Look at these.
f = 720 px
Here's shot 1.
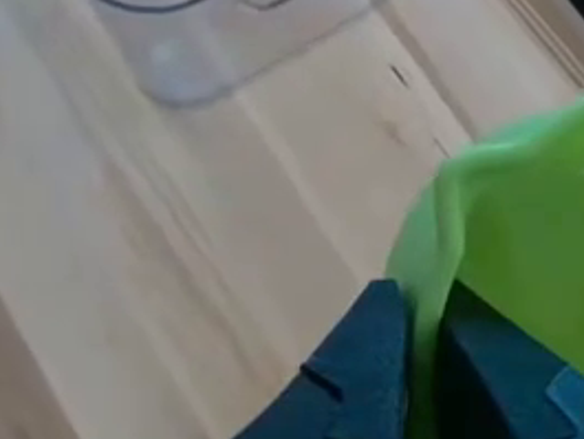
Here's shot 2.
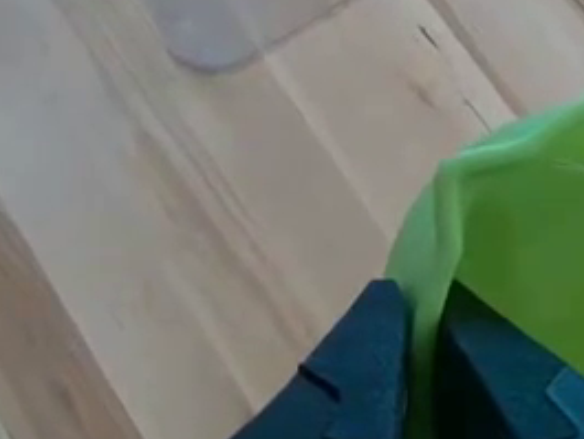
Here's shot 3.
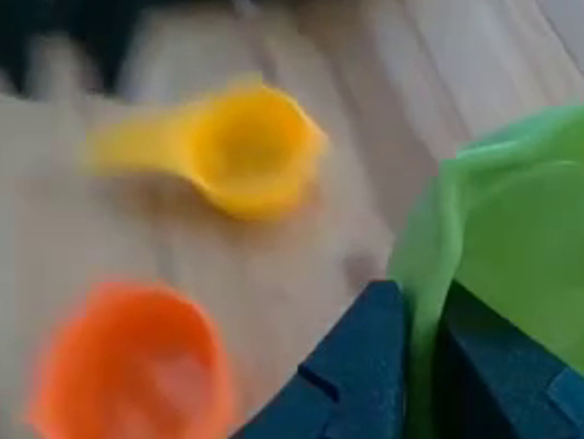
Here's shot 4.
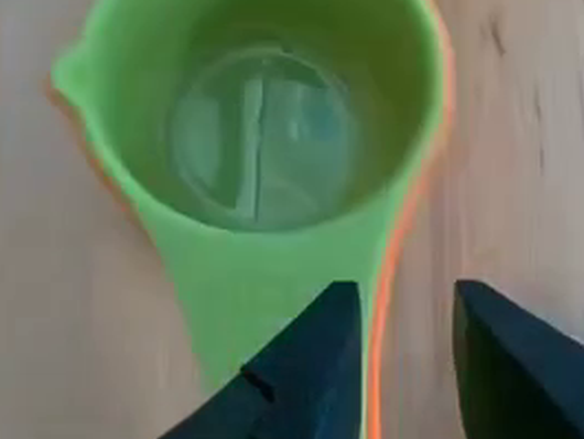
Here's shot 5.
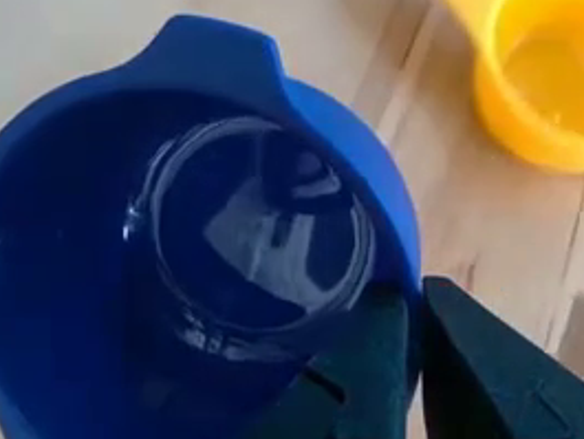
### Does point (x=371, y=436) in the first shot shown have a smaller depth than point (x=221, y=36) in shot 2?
Yep.

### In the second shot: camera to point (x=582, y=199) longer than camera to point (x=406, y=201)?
Nope.

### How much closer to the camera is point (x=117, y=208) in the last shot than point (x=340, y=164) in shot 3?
291 millimetres.

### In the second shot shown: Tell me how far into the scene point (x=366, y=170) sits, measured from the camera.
332 millimetres.

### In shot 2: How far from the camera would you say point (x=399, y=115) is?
339 millimetres.

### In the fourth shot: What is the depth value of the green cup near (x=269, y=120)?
211 millimetres.

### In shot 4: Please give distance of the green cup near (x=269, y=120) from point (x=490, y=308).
129 millimetres.

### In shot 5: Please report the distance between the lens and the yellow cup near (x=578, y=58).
261 millimetres.

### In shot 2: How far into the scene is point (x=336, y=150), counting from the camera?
334 millimetres.

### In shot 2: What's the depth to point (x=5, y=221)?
324 millimetres.

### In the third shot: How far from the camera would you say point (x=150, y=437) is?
359 millimetres.

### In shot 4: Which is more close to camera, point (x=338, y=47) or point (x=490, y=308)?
Point (x=490, y=308).

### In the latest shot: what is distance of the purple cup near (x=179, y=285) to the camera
140 millimetres.

